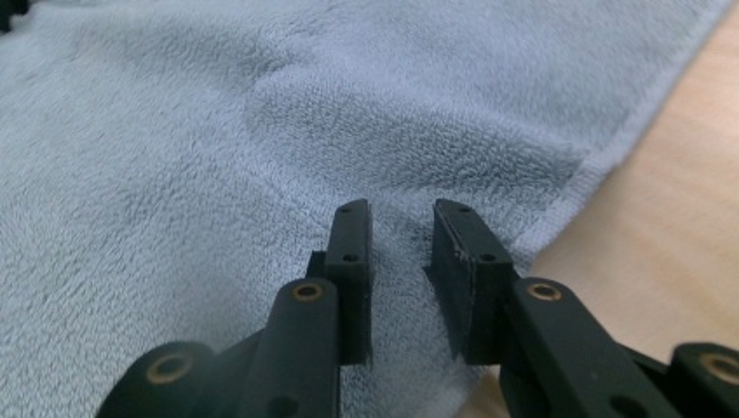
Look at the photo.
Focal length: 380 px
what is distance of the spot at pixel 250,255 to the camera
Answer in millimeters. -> 111
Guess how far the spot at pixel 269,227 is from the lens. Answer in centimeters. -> 11.5
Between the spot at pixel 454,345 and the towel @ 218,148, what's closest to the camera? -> spot at pixel 454,345
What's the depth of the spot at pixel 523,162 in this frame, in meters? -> 0.105
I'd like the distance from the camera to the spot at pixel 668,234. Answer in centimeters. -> 11.0
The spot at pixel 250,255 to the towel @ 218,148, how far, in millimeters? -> 56
